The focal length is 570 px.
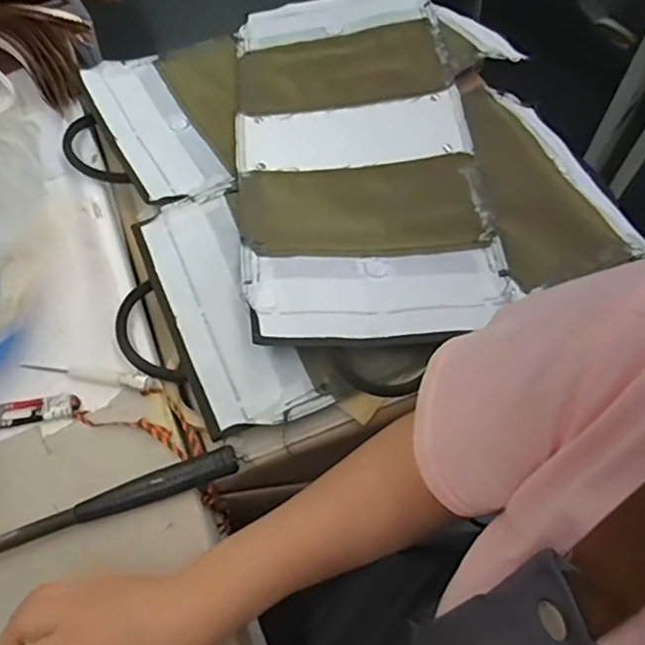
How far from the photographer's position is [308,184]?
594 millimetres

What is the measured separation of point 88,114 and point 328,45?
0.30 m

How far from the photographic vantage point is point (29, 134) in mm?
546

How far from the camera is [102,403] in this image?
1.623 ft

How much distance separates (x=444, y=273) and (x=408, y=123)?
0.654 ft

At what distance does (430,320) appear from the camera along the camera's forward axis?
51.2cm

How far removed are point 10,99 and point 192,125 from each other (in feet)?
0.75

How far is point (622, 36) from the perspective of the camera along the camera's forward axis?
1.20 m

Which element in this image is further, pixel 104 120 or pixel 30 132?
pixel 104 120

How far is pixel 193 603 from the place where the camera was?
364mm

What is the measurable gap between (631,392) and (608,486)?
3.7 centimetres

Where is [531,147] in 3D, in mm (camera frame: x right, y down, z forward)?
(220, -184, 600)

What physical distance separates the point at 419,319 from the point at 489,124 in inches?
9.68

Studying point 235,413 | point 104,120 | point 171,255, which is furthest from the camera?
point 104,120

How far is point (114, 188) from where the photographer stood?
61.7 cm

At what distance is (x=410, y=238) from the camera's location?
0.57 meters

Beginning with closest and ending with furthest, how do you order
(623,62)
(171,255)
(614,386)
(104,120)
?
(614,386)
(171,255)
(104,120)
(623,62)

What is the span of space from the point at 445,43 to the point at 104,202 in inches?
17.09

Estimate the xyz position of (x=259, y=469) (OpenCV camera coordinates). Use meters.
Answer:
(-0.054, 0.126, 0.492)

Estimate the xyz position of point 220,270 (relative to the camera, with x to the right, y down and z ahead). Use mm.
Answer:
(-96, -48, 530)

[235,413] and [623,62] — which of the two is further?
[623,62]

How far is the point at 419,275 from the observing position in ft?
1.75

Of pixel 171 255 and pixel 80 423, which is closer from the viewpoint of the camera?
pixel 80 423
